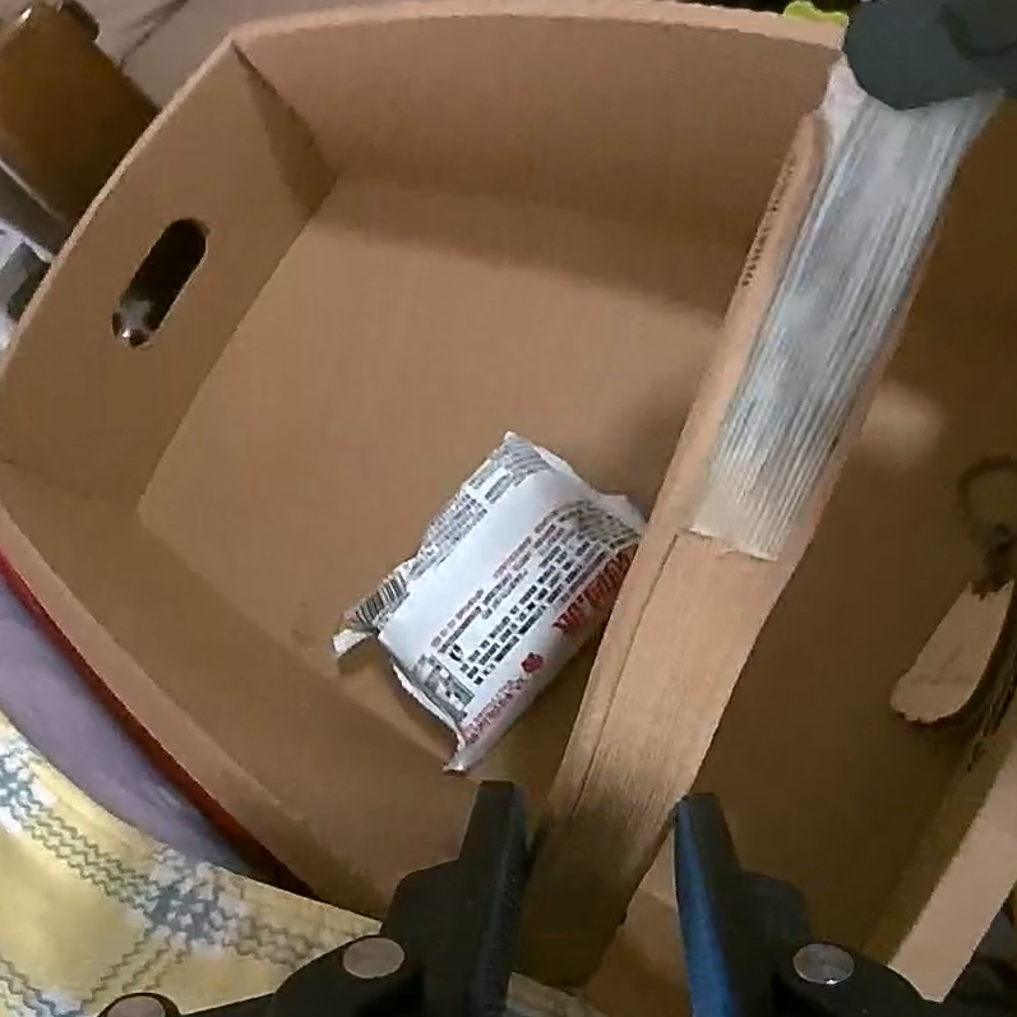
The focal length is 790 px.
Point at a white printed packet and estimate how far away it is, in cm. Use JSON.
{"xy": [513, 579], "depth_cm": 22.8}
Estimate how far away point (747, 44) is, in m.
0.170
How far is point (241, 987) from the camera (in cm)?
9.1
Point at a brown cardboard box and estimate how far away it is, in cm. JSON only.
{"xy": [471, 222], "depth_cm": 31.9}
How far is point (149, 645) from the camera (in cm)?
19.7
